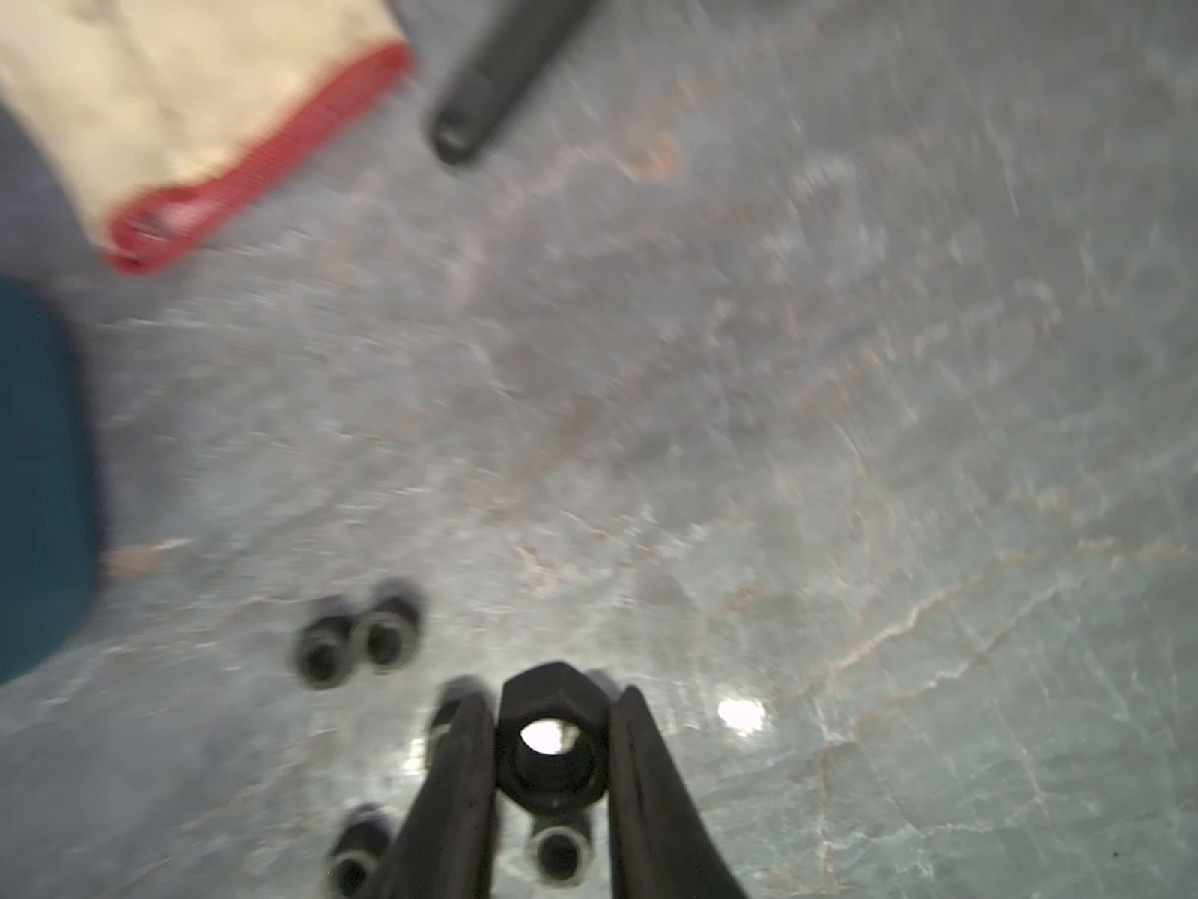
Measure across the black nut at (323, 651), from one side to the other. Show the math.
Physical span ≈ 2.0 cm
Edges: (294, 653), (352, 650)
Apparent span = sqrt((352 - 294)^2 + (653 - 650)^2) = 58 px
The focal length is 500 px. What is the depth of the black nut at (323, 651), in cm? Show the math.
Distance from the camera = focal length * physical span / apparent span = 500 * 2.0 / 58 = 17.2 cm
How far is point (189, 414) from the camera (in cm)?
19.1
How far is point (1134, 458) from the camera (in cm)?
16.8
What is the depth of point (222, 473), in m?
0.190
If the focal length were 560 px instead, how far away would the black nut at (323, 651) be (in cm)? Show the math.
Distance from the camera = focal length * physical span / apparent span = 560 * 2.0 / 58 = 19.3 cm
